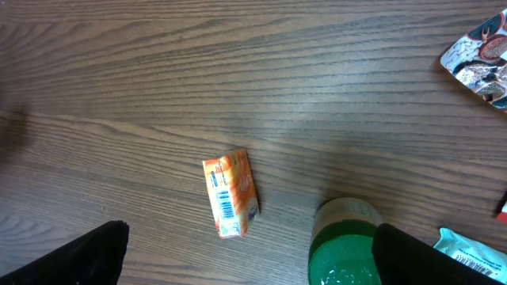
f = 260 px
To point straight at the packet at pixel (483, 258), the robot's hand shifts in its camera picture down.
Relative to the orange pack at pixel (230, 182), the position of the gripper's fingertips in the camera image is lower.
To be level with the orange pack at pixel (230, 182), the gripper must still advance 0.118 metres.
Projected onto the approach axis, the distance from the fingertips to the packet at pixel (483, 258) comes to 0.075 metres.
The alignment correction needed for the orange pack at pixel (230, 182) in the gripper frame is 0.019 metres left and 0.055 metres down.
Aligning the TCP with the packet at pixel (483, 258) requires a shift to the right.
